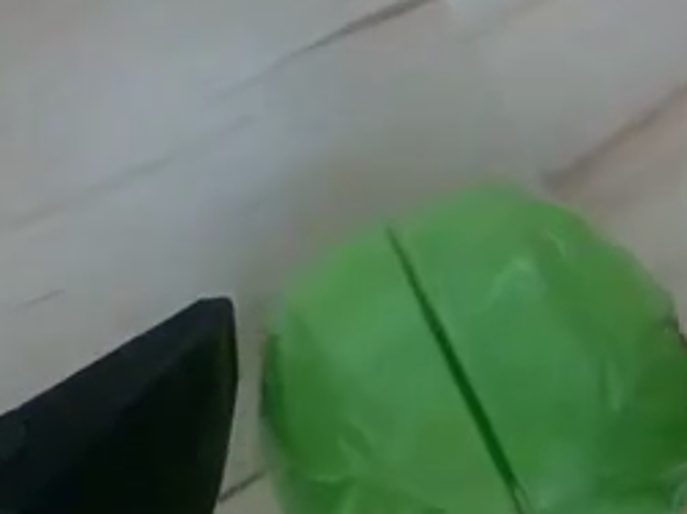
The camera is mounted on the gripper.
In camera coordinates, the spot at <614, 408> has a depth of 9.3 centimetres.
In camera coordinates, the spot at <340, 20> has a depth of 12.4 centimetres.
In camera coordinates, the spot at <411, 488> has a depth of 9.2 centimetres.
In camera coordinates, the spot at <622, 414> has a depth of 9.3 centimetres.
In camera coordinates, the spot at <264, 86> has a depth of 12.4 centimetres.
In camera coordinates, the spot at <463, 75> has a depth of 12.5 centimetres.
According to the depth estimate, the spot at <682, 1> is 12.6 centimetres from the camera.
